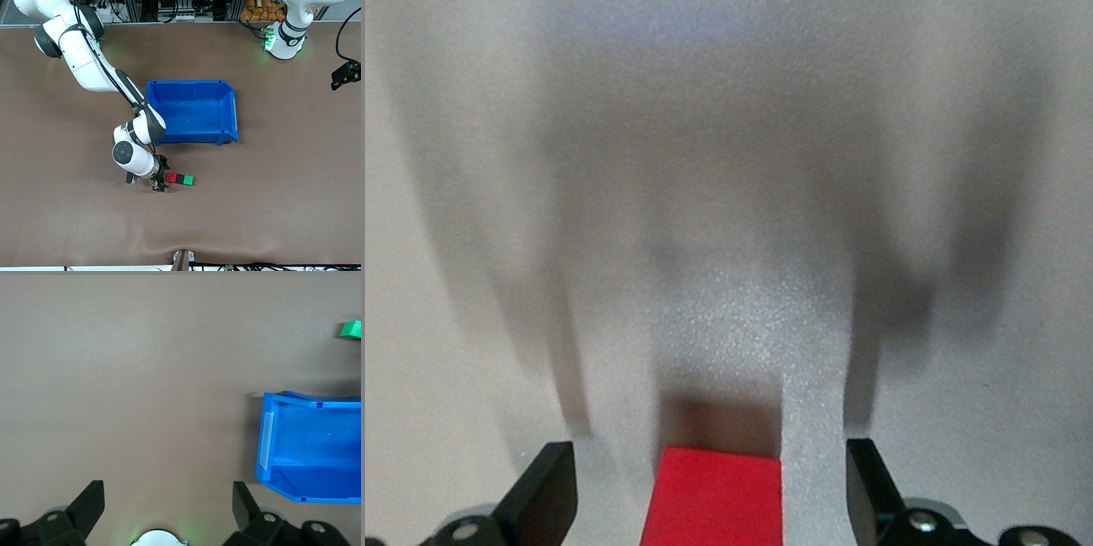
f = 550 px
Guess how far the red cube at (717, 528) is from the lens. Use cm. 13.9 centimetres
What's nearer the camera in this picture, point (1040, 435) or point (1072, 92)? Point (1072, 92)
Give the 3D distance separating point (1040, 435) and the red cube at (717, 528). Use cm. 9.7 centimetres
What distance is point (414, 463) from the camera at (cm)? 17.4 centimetres
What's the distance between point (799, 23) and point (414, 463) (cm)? 17.1 centimetres
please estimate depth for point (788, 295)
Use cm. 14.2 centimetres
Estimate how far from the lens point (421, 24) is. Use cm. 11.8 centimetres
